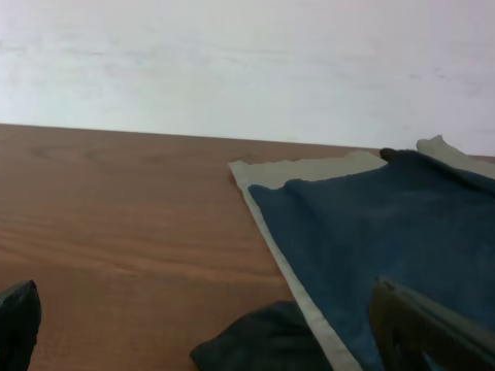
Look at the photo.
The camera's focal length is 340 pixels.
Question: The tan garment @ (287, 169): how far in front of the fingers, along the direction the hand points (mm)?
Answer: Close to 383 mm.

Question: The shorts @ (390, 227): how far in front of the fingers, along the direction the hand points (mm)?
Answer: Close to 234 mm.

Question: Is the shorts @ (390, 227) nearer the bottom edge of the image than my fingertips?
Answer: No.

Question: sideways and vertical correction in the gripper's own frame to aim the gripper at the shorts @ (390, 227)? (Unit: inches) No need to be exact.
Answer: The in-plane displacement from the gripper axis to the shorts @ (390, 227) amounts to 8 in to the right and 5 in down.

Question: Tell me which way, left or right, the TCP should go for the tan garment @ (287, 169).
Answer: right

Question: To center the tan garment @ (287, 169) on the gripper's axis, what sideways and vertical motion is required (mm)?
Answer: To line the gripper up with the tan garment @ (287, 169) in its own frame, it should move 123 mm to the right and 112 mm down.

